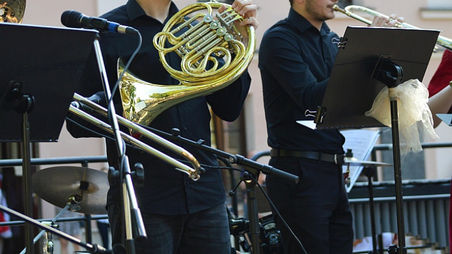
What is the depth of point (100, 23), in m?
7.50
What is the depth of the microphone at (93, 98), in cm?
785.2
